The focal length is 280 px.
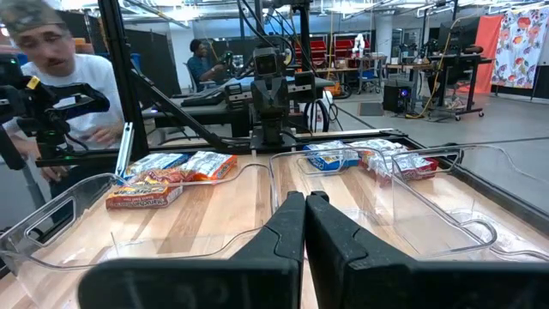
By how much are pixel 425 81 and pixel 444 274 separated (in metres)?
4.246

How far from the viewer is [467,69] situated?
11.604 ft

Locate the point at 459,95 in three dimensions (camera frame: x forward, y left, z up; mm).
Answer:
(3696, -2434, 825)

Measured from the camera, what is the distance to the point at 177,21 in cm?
393.9

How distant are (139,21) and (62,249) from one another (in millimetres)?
4419

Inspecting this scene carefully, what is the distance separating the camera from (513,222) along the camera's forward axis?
0.402m

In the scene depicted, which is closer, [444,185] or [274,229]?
[274,229]

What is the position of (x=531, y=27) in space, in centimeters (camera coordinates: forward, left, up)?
(349.7, -321.8, 164.7)

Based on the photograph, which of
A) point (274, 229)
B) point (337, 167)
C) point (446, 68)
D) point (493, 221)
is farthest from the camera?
point (446, 68)

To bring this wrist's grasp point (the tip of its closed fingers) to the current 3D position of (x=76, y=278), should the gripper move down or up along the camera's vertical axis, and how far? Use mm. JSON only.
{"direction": "down", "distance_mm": 137}

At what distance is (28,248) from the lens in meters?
0.411

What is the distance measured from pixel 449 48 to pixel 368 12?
4.944 feet

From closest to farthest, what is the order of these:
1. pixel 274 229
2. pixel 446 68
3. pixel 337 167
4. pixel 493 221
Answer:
pixel 274 229, pixel 493 221, pixel 337 167, pixel 446 68

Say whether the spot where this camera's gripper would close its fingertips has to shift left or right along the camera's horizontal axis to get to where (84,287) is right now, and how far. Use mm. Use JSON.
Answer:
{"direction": "left", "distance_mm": 35}

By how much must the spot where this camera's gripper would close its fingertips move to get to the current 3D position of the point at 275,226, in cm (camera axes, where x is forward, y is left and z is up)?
(-3.5, 1.2, 0.0)

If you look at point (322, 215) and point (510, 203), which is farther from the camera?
point (510, 203)

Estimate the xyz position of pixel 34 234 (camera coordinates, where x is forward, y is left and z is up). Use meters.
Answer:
(0.449, 0.403, -0.128)

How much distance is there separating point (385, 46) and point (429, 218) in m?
4.752

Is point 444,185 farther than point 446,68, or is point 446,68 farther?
point 446,68

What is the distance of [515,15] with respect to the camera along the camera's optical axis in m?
3.575

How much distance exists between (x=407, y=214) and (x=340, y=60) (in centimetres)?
450.3

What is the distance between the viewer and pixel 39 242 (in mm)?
425

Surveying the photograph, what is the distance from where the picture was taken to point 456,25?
3.534 metres

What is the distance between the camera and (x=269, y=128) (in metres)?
0.740

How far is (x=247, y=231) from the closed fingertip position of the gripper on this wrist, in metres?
0.331

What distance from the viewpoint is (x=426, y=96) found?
3.692 meters

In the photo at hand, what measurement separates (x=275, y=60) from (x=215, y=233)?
1.166 feet
